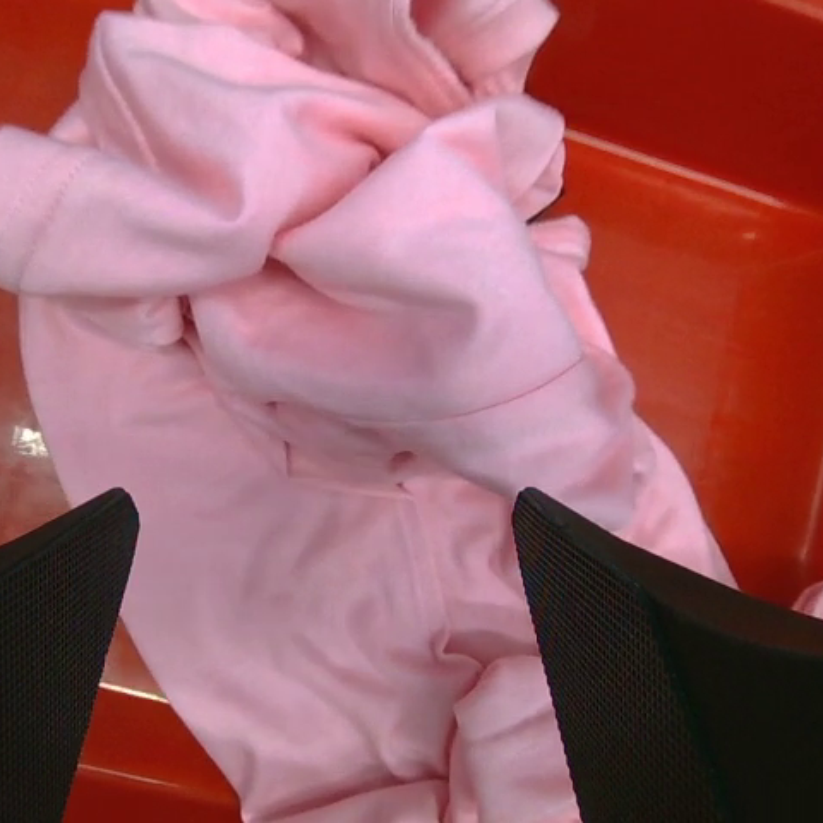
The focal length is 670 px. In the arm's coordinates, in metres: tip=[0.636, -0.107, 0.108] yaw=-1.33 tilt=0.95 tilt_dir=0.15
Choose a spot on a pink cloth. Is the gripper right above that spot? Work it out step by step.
Pink cloth: at (304, 333)
Where the gripper would land: (301, 492)
Offset right in the image ~ -0.003 m
Offset up in the image ~ 0.043 m
Image right, in the arm's axes = (cos(yaw), sin(yaw)) = (cos(-1.33), sin(-1.33)) = (0.238, -0.971)
Image up, in the arm's axes = (-sin(yaw), cos(yaw)) = (0.971, 0.238)
Move = offset right * image right + offset up * image up = -0.003 * (0.238, -0.971) + 0.043 * (0.971, 0.238) = (0.041, 0.013) m
Target = tip + move = (0.636, -0.107) + (0.041, 0.013) = (0.677, -0.094) m
Length of the move = sqrt(0.041**2 + 0.013**2) = 0.043 m
Lined up (within 0.02 m)? 0.043 >= 0.02, so no
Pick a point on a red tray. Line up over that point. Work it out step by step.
Red tray: at (731, 179)
Where the gripper would land: (301, 492)
Offset right in the image ~ 0.152 m
Offset up in the image ~ 0.110 m
Image right, in the arm's axes = (cos(yaw), sin(yaw)) = (cos(-1.33), sin(-1.33)) = (0.238, -0.971)
Image up, in the arm's axes = (-sin(yaw), cos(yaw)) = (0.971, 0.238)
Move = offset right * image right + offset up * image up = 0.152 * (0.238, -0.971) + 0.110 * (0.971, 0.238) = (0.143, -0.121) m
Target = tip + move = (0.636, -0.107) + (0.143, -0.121) = (0.779, -0.228) m
Length of the move = sqrt(0.143**2 + (-0.121)**2) = 0.187 m
Lined up already (within 0.02 m)? 0.187 >= 0.02, so no
